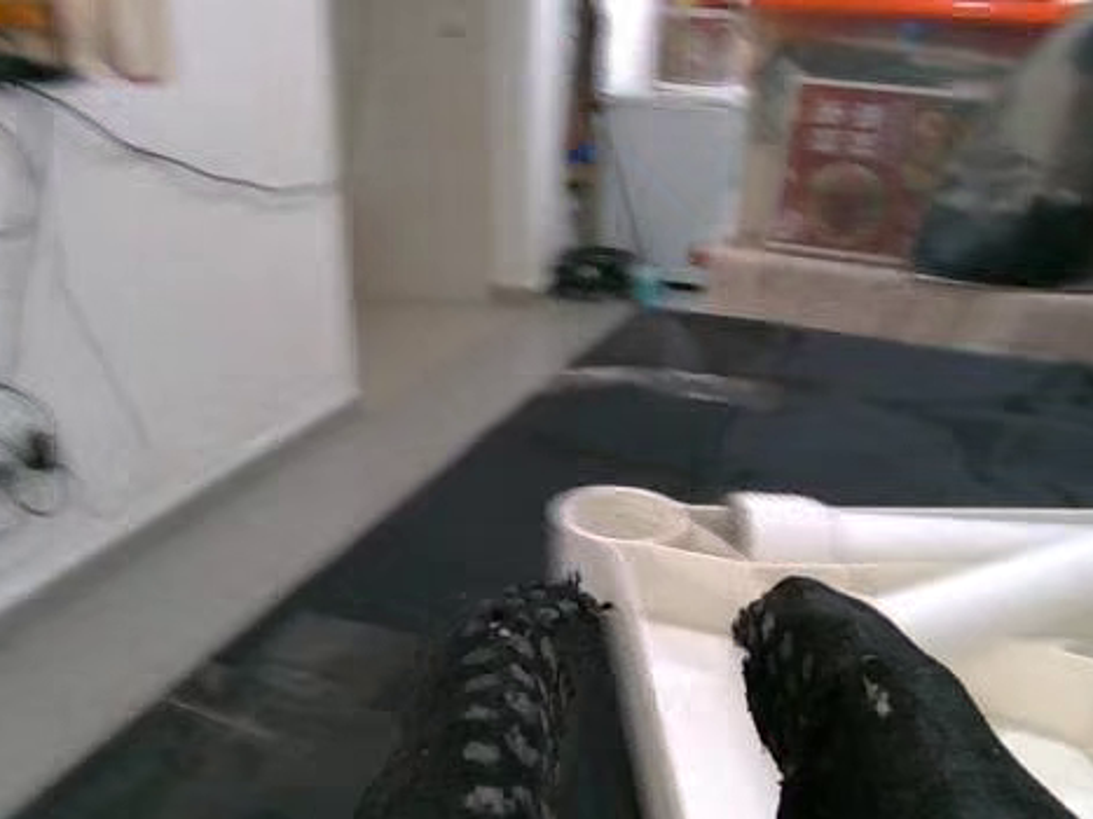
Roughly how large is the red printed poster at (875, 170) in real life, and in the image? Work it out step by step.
Physical size ≈ 16.4 cm
Edge pixels: (787, 153), (937, 182)
Apparent size = √((937 − 787)² + (182 − 153)²) = 153 px
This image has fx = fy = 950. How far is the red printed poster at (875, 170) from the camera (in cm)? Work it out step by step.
Depth = focal length × physical size / apparent size = 950 × 16.4 / 153 = 101.8 cm
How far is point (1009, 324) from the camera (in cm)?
102.6
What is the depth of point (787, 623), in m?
0.090
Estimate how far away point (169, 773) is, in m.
0.295
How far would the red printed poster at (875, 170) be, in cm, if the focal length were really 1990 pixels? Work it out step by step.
Depth = focal length × physical size / apparent size = 1990 × 16.4 / 153 = 213.3 cm
